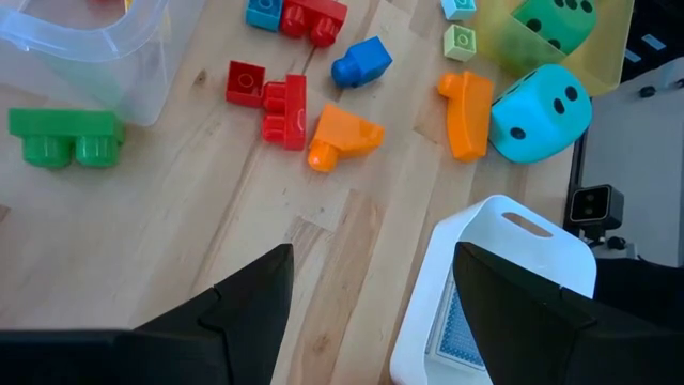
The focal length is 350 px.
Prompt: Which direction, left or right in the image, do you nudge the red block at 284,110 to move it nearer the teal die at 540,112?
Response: right

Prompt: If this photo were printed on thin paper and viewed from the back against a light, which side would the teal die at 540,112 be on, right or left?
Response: left

